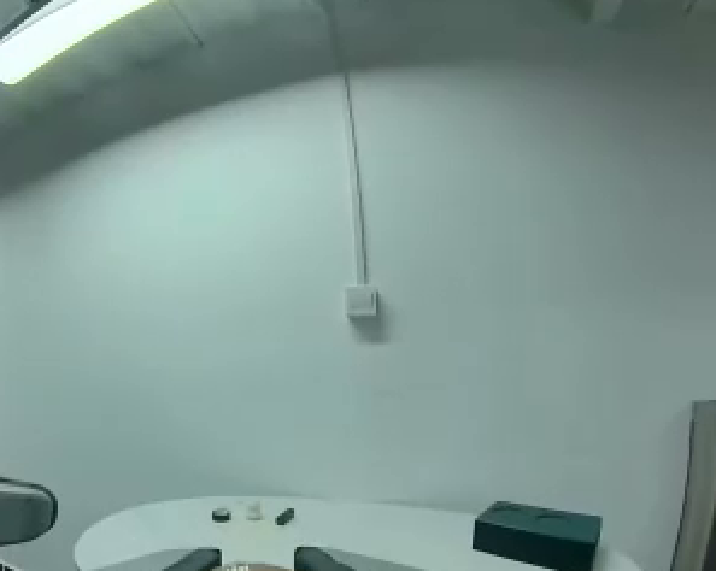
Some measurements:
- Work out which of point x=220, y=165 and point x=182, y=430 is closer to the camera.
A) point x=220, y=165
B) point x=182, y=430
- B
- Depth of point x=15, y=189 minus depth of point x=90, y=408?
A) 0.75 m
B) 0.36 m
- B
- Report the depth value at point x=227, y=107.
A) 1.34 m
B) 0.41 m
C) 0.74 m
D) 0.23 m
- A
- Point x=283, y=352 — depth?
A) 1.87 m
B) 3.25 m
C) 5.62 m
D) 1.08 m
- D
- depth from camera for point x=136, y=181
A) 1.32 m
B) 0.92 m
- A
